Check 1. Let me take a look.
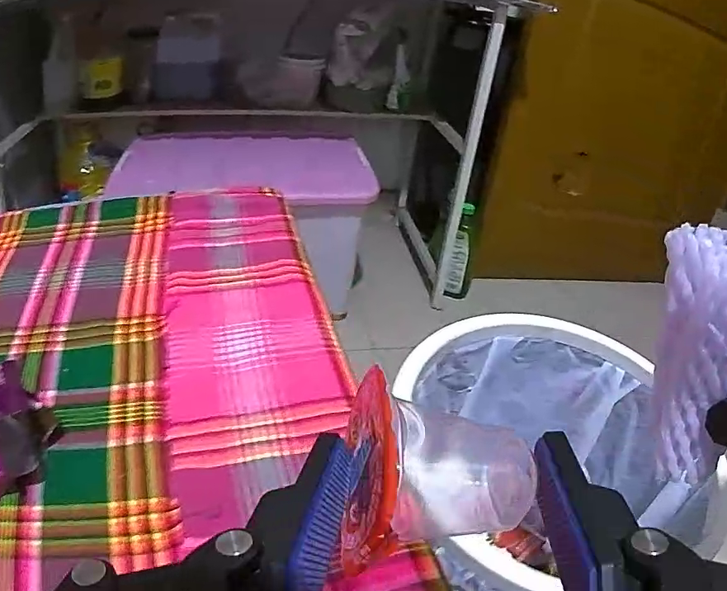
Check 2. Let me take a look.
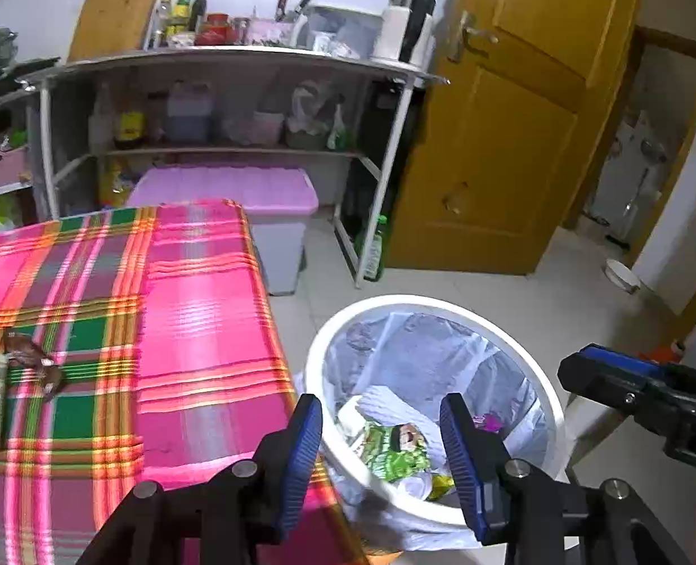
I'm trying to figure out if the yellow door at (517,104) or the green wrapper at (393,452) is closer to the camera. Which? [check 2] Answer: green wrapper
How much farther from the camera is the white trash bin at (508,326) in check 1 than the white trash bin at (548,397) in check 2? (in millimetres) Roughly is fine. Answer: 101
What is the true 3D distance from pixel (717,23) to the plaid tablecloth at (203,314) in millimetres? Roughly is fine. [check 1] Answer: 1393
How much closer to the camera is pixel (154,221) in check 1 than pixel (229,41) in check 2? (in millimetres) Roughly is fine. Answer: 480
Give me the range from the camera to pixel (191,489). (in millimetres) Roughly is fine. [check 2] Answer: 69
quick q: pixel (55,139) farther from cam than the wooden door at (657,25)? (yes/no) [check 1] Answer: Yes.
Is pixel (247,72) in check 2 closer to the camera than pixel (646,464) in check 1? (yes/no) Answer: No.
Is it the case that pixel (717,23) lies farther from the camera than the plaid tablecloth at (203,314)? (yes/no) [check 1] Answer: Yes.
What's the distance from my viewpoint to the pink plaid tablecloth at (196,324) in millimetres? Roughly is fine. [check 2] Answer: 244
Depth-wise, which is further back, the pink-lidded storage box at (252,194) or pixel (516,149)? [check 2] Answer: pixel (516,149)
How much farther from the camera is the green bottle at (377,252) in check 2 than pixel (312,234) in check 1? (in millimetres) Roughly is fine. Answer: 187
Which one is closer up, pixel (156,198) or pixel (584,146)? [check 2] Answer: pixel (156,198)
